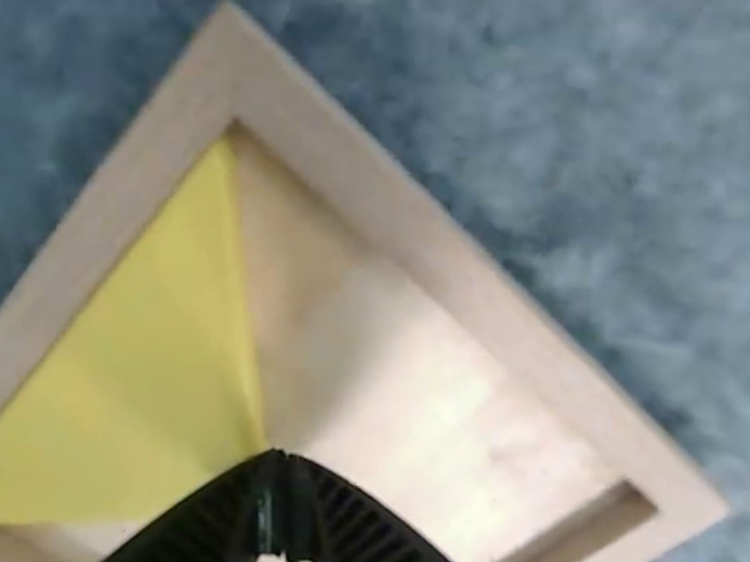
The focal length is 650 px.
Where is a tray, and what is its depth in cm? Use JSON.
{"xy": [427, 246], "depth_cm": 9.7}
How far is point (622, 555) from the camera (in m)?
0.129
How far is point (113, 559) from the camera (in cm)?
8.9
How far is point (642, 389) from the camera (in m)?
0.119
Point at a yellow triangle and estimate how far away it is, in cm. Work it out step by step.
Position in the image: (122, 411)
Endpoints: (70, 328), (238, 460)
Size in pixels = √((238 - 70)² + (460 - 328)²) = 214 px
Actual size ≈ 3.7 cm
Depth = focal length × actual size / size in pixels = 650 × 3.7 / 214 = 11.2 cm
